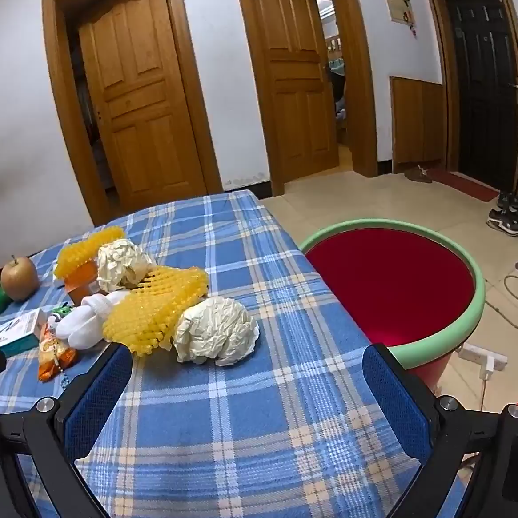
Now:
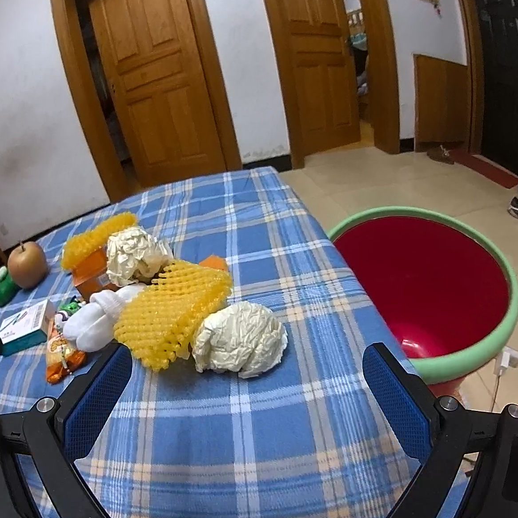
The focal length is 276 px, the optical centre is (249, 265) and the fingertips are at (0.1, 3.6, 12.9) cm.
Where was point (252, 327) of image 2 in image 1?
[226, 317]
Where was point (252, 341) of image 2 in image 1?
[226, 329]
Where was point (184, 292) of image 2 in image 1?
[166, 291]
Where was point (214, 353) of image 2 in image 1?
[193, 342]
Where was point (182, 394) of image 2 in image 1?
[165, 383]
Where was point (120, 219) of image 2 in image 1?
[109, 233]
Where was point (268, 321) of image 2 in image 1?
[240, 313]
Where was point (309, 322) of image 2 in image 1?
[279, 318]
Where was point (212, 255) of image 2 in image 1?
[193, 267]
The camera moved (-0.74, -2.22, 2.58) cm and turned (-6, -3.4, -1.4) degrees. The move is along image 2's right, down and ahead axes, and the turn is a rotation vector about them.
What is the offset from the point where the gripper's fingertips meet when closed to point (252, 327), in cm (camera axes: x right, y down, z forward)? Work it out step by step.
Same point in image 1: (226, 317)
Lens distortion: small
Corrected for the turn = (226, 317) rotated by (6, 3.4, 1.4) degrees = (242, 287)
Shift in y = 287 - 327 = -40 px
Pixels from centre = 287 - 265 = 22 px
Depth = (focal length · move down - pixels from centre · move ahead) / shift = (276 · (-2.22) - 22 · 2.58) / (-40) = (-612.72 - 56.76) / (-40) = -669.48 / (-40) = 16.7 cm
Right of the camera = (x - centre x) · depth / focal length = (252 - 249) · 16.7 / 276 = 0.2 cm
Down from the camera = (y - centre y) · depth / focal length = (327 - 265) · 16.7 / 276 = 3.8 cm
Offset = (right, down, depth) - fingertips = (0.2, 3.8, 16.7) - (0.1, 3.6, 12.9) = (0.1, 0.2, 3.8) cm
Between the fingers? no
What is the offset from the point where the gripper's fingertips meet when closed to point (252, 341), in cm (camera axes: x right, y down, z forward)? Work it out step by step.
Same point in image 1: (226, 329)
Lens distortion: small
Corrected for the turn = (226, 329) rotated by (6, 3.4, 1.4) degrees = (242, 299)
Shift in y = 299 - 341 = -42 px
Pixels from centre = 299 - 265 = 34 px
Depth = (focal length · move down - pixels from centre · move ahead) / shift = (276 · (-2.22) - 34 · 2.58) / (-42) = (-612.72 - 87.72) / (-42) = -700.44 / (-42) = 16.7 cm
Right of the camera = (x - centre x) · depth / focal length = (252 - 249) · 16.7 / 276 = 0.2 cm
Down from the camera = (y - centre y) · depth / focal length = (341 - 265) · 16.7 / 276 = 4.6 cm
Offset = (right, down, depth) - fingertips = (0.2, 4.6, 16.7) - (0.1, 3.6, 12.9) = (0.1, 1.0, 3.8) cm
Between the fingers? no
